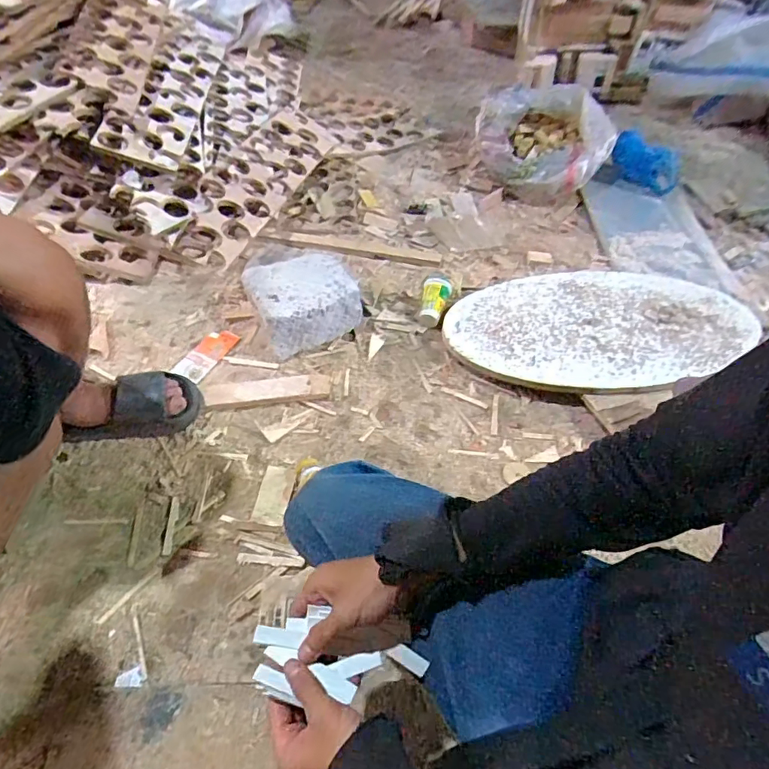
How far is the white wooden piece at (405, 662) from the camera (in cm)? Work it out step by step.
Opposite edges: (388, 649), (425, 674)
Physical span ≈ 4.0 cm
Span in pixels = √((425 - 388)² + (674 - 649)²) = 45 px
Focal length ≈ 510 px
Depth = focal length × physical span / span in pixels = 510 × 4.0 / 45 = 45.3 cm
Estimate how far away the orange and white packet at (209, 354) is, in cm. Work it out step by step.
Opposite edges: (230, 331), (184, 377)
Physical span ≈ 11.8 cm
Span in pixels = √((230 - 184)² + (377 - 331)²) = 65 px
Depth = focal length × physical span / span in pixels = 510 × 11.8 / 65 = 92.6 cm
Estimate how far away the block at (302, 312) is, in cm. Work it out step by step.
Opposite edges: (268, 253), (312, 350)
Physical span ≈ 20.7 cm
Span in pixels = √((312 - 268)² + (350 - 253)²) = 107 px
Depth = focal length × physical span / span in pixels = 510 × 20.7 / 107 = 98.7 cm
